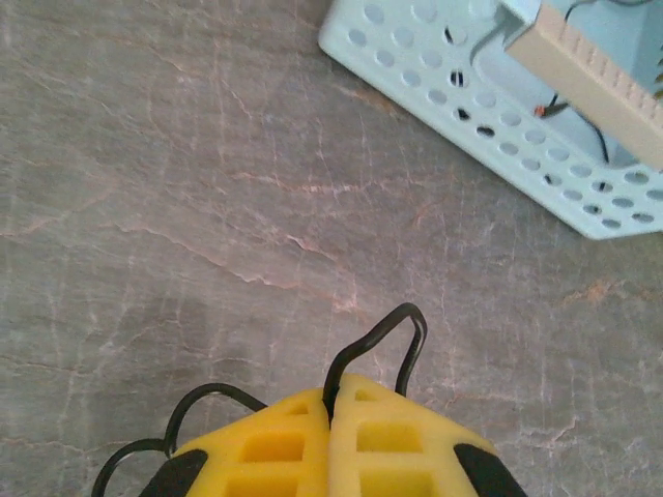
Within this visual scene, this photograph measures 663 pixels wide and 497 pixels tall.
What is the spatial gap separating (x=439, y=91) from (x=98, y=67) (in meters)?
0.141

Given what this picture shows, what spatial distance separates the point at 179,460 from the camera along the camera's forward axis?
0.206 feet

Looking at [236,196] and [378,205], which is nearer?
[236,196]

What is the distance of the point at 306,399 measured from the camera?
81 millimetres

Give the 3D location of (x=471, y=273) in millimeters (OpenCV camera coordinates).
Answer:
(73, 12, 204)

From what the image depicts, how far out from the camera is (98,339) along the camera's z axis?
0.465ft

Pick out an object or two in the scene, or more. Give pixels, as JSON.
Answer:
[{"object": "black cable", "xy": [419, 324]}]

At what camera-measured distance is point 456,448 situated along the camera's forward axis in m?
0.061

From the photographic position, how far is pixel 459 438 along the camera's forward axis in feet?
0.209

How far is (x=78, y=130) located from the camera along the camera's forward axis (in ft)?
0.495

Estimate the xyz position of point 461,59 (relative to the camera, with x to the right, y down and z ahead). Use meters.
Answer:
(0.053, -0.075, 0.159)

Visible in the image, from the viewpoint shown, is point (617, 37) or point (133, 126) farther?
point (617, 37)

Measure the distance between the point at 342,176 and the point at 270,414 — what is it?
0.130 meters

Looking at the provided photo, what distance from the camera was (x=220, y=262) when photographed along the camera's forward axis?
161 millimetres

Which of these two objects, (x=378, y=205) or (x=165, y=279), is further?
(x=378, y=205)

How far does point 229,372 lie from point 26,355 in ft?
0.220

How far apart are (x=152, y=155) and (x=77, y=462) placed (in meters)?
0.111

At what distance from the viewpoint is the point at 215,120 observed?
17.0 cm
